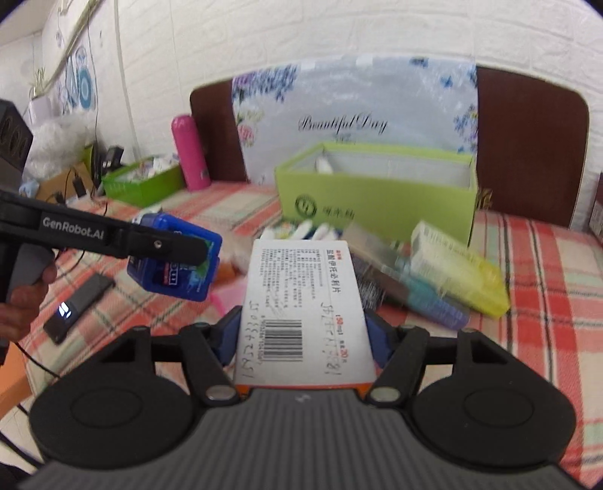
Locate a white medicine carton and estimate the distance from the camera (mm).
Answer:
(303, 301), 136 mm

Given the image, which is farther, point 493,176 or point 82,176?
point 82,176

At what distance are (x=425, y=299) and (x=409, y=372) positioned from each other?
0.616ft

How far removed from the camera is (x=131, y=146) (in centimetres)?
88.2

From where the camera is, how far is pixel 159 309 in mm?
309

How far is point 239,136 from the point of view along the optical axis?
1.944 ft

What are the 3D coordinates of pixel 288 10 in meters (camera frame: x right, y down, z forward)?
(-0.026, -0.457, 0.408)

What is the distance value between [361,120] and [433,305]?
34.9 cm

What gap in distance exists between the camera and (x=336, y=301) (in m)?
0.136

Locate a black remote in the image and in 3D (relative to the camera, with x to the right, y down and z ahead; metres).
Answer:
(77, 305), at (-0.334, 0.092, 0.311)

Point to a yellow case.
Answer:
(459,271)

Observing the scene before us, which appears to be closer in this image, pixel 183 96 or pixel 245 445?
pixel 245 445

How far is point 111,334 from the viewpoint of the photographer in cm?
27.2

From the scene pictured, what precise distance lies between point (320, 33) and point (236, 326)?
20.56 inches

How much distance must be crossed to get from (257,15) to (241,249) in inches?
19.39

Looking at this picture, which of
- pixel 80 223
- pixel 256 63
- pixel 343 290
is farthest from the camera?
pixel 256 63

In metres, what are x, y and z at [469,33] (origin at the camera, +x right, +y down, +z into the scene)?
(0.269, -0.337, 0.291)

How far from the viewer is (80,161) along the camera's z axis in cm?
99.8

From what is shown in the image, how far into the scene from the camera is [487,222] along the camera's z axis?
36.5 cm

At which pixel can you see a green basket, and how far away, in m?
(143, 184), 0.587 m

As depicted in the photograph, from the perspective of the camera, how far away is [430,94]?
367mm
